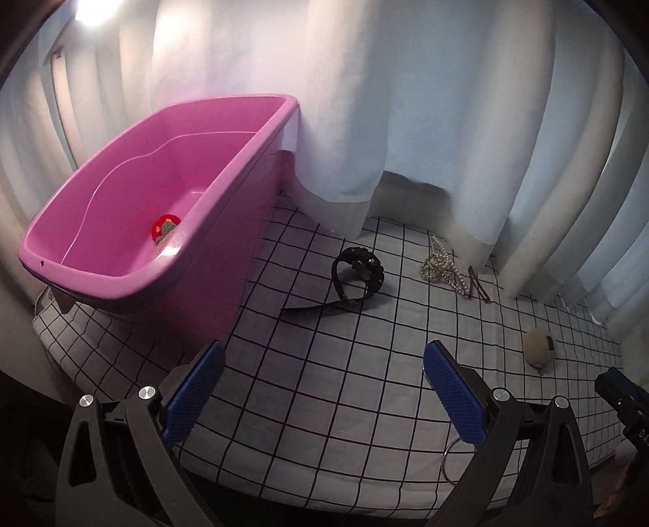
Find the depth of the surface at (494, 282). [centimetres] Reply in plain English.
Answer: I'd say 36.8 cm.
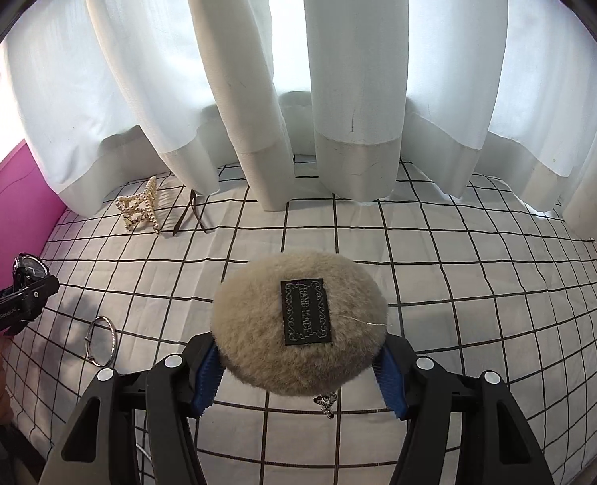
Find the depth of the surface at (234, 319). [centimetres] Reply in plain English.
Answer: I'd say 8.4 cm.
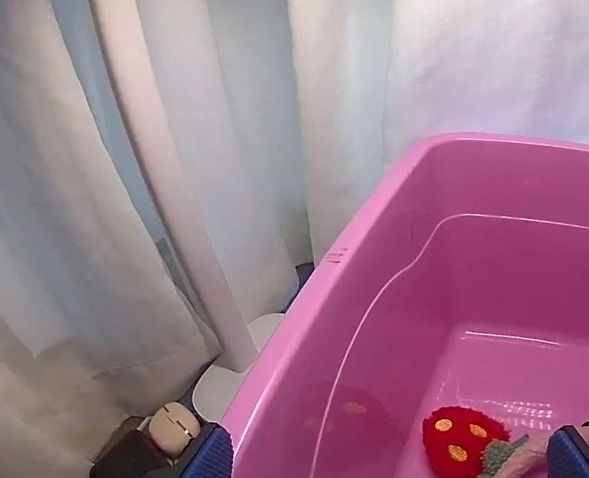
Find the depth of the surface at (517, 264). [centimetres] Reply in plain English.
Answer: I'd say 31.5 cm.
